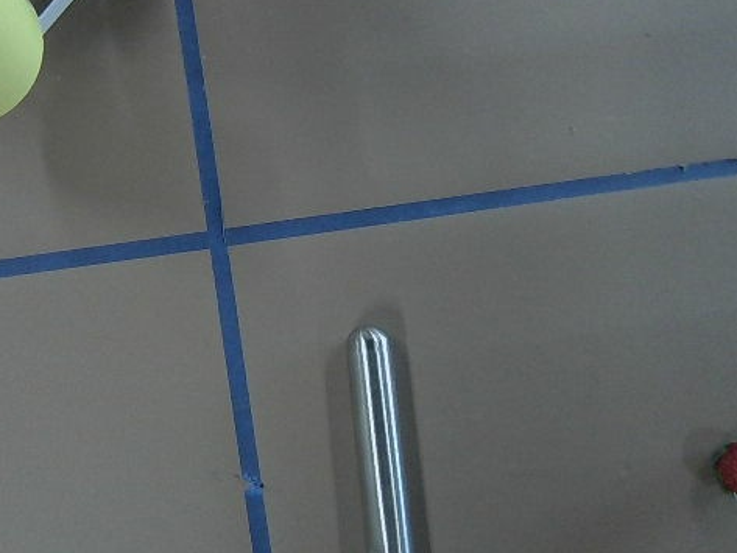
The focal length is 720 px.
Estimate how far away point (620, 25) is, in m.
0.410
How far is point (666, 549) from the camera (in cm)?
39.9
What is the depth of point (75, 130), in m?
0.396
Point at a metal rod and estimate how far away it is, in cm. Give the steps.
Position in the image: (373, 369)
Endpoints: (365, 493), (405, 489)
Size in pixels = sqrt((405 - 365)^2 + (493 - 489)^2) = 40 px
Physical size: about 2.1 cm
Distance = focal length * physical size / size in pixels = 720 * 2.1 / 40 = 37.8 cm
